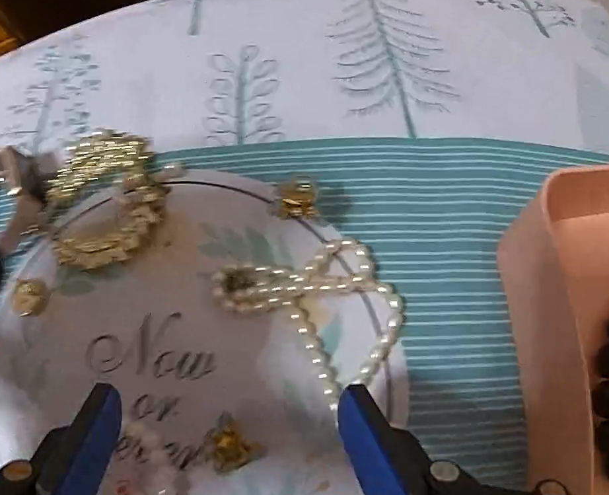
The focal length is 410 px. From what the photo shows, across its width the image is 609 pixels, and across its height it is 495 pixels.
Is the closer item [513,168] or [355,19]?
[513,168]

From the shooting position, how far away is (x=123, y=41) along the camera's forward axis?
227 mm

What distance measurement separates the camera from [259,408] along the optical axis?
0.476ft

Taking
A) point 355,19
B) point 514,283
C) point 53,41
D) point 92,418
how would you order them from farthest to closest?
point 53,41 > point 355,19 > point 514,283 > point 92,418

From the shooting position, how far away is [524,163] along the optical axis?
0.174 meters

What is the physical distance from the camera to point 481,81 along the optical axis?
192mm

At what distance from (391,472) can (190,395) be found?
0.319 feet

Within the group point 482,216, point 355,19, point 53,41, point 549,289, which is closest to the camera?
point 549,289

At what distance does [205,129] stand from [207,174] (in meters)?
0.027

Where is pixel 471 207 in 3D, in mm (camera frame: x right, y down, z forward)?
(74, -18, 167)

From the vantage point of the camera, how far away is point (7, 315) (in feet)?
0.545

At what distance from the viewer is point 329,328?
15.4 cm

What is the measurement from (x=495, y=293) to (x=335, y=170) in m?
0.087

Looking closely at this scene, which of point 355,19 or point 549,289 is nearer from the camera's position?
point 549,289

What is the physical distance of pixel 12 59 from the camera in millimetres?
244

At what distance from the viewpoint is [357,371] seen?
0.148 meters

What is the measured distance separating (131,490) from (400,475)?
121 millimetres

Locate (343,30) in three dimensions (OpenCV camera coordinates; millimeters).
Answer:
(27, -125, 210)

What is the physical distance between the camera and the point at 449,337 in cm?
15.0

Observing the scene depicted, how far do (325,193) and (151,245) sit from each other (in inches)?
3.17

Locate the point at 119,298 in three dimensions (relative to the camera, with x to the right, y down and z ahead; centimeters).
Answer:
(-8.1, 2.2, 16.5)

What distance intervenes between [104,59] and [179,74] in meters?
0.067

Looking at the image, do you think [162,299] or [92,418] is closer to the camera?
[92,418]
